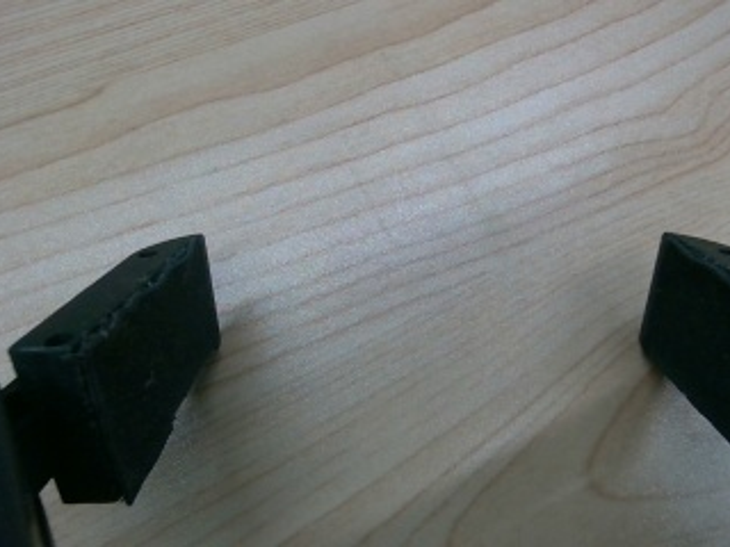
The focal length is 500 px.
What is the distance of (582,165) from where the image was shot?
0.376 feet

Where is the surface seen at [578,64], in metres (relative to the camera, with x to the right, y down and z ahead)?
(0.056, -0.055, 0.127)

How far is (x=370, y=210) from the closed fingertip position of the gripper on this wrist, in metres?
0.023

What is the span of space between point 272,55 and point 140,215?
54 mm

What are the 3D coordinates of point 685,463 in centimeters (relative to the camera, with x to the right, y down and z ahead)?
(6.0, 3.6, 8.9)

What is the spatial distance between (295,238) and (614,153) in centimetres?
7.9

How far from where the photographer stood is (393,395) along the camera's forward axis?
0.096 meters

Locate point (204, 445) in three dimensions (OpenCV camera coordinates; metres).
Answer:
(-0.030, 0.032, 0.095)

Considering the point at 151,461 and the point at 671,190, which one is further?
the point at 671,190

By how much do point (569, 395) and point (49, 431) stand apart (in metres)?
0.085

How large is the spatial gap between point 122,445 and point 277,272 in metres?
0.049

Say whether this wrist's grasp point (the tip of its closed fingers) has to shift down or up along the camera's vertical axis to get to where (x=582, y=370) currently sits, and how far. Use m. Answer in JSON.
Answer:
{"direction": "down", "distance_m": 0.017}

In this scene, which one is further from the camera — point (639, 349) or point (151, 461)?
point (639, 349)

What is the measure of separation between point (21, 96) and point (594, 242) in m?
0.144

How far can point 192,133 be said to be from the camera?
0.402 ft

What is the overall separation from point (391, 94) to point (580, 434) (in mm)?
90

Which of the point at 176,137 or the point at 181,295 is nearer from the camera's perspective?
the point at 181,295

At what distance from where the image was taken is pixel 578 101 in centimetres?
12.2

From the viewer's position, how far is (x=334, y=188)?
0.115 meters

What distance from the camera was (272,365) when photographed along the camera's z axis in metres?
0.100

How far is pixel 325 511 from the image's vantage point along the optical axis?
0.089 metres

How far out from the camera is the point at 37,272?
110 millimetres

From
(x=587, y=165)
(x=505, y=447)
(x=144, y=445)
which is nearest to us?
(x=144, y=445)

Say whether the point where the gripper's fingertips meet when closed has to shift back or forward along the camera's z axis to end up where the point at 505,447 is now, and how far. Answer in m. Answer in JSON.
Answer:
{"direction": "back", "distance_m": 0.019}

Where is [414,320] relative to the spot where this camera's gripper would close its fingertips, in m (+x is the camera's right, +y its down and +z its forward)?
(-0.007, 0.008, -0.009)

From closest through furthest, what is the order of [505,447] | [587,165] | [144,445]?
[144,445] → [505,447] → [587,165]

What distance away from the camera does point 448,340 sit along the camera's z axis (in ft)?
0.328
